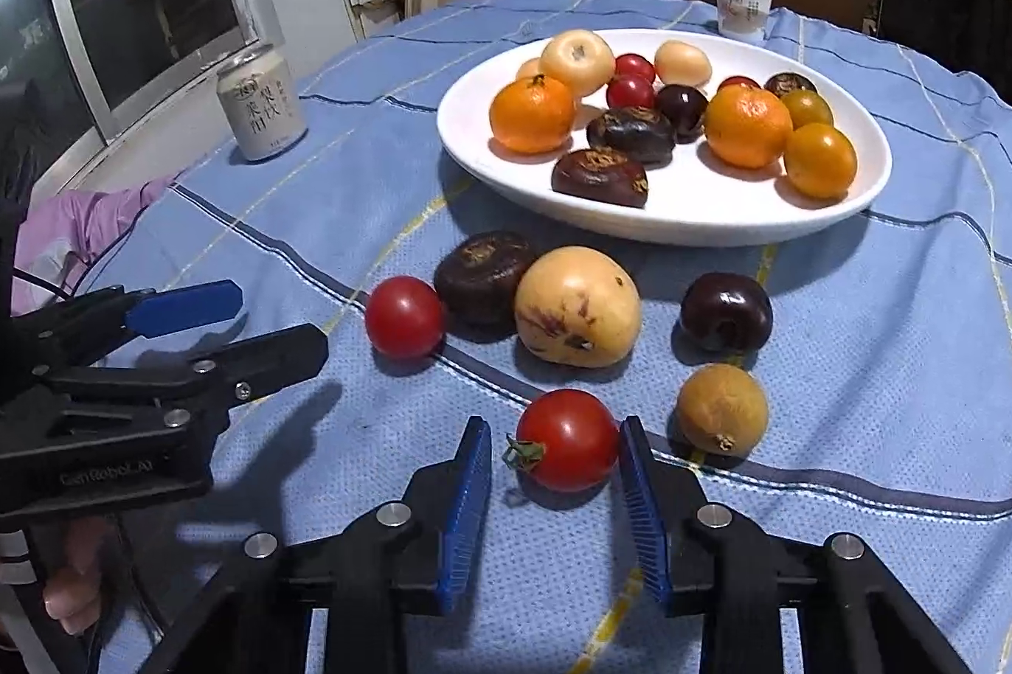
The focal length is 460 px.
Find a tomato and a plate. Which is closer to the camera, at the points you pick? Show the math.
Tomato: at (569, 440), depth: about 11.4 cm
Plate: at (834, 215), depth: about 14.8 cm
Comparison: 11.4 < 14.8
Closer to the camera: tomato
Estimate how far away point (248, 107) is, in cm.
27.1
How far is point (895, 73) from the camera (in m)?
0.359
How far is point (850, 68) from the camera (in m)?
0.356
